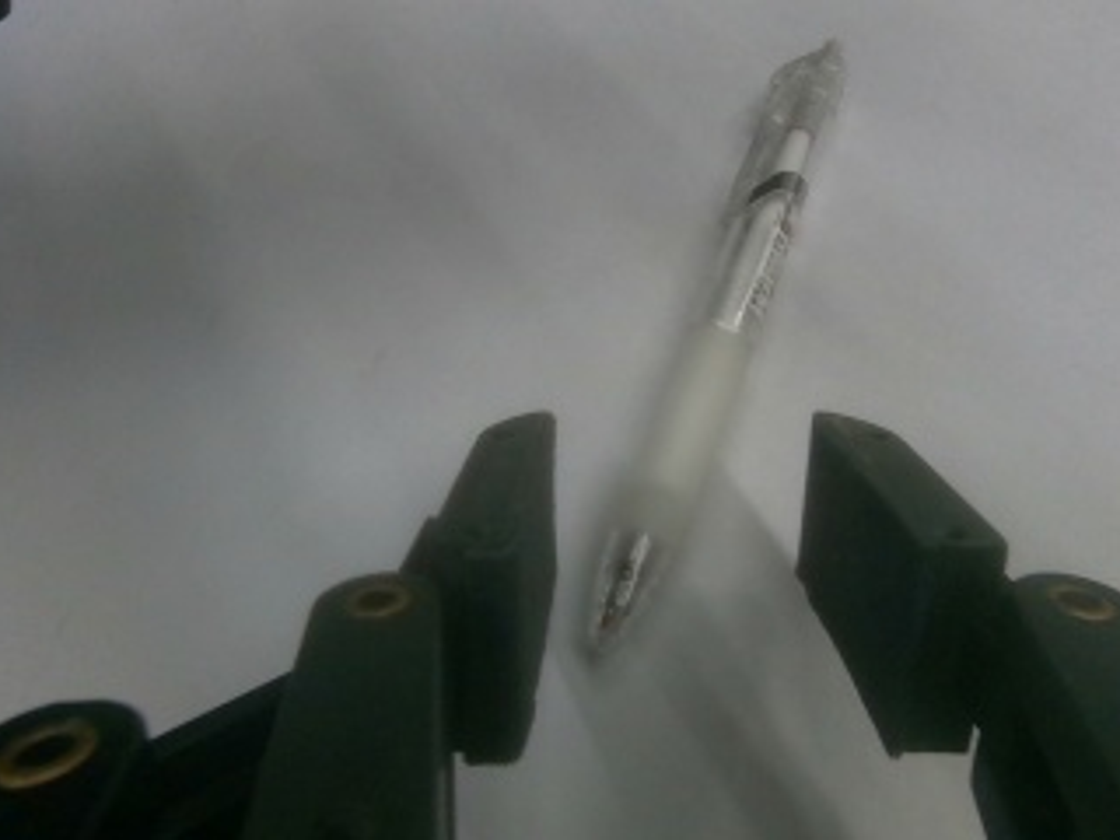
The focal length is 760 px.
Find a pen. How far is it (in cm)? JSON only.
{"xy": [659, 484], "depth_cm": 11.2}
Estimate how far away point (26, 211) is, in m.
0.149
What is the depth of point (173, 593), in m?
0.109
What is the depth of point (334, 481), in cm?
11.9
